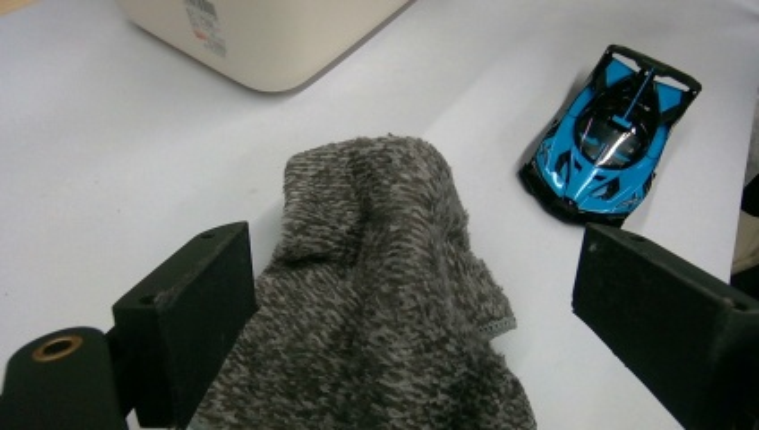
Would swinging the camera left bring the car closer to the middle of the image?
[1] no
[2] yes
[1]
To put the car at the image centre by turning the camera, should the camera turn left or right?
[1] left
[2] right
[2]
